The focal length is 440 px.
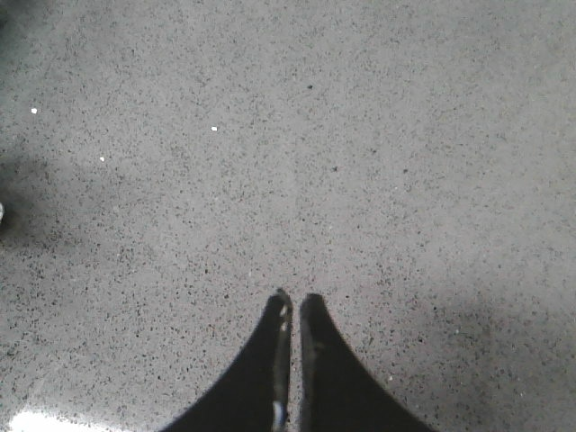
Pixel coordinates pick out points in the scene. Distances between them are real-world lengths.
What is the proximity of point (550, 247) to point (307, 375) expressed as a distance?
33.3cm

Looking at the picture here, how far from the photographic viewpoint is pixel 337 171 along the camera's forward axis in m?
0.39

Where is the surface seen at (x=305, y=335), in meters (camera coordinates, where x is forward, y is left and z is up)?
(0.094, -0.003, -0.027)

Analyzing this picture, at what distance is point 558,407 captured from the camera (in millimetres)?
301

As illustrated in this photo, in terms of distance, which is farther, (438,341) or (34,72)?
(34,72)

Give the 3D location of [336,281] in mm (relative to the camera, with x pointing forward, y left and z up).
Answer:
(346, -35, -59)

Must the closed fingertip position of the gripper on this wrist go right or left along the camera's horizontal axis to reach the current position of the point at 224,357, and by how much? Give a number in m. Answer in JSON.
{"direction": "left", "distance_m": 0.050}

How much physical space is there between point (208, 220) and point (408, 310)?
0.580 feet

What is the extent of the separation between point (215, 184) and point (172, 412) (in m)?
0.18

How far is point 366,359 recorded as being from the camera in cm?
32.1

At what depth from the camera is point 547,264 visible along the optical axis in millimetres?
341

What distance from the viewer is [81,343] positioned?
33.9 centimetres

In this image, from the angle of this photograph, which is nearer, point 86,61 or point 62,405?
point 62,405

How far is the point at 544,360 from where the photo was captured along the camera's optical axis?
313mm

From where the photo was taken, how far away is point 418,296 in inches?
13.26

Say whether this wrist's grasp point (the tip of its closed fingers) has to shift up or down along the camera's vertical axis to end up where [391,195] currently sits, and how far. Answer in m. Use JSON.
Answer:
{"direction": "up", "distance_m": 0.041}

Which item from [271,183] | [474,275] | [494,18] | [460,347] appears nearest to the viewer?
[460,347]

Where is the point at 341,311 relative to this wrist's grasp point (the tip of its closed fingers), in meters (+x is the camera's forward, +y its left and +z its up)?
(0.219, -0.037, -0.048)

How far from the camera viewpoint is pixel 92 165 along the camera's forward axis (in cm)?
40.4

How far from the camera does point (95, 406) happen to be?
1.051ft

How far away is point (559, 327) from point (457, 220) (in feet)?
0.34

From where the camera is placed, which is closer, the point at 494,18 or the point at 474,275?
the point at 474,275

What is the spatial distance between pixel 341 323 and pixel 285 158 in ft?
0.49

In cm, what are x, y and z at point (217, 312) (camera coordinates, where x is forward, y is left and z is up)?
(34.2, 5.8, -8.2)

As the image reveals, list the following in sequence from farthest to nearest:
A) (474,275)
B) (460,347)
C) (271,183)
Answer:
1. (271,183)
2. (474,275)
3. (460,347)

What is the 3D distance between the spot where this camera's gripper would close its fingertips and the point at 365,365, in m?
0.23

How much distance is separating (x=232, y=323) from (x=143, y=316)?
0.07 m
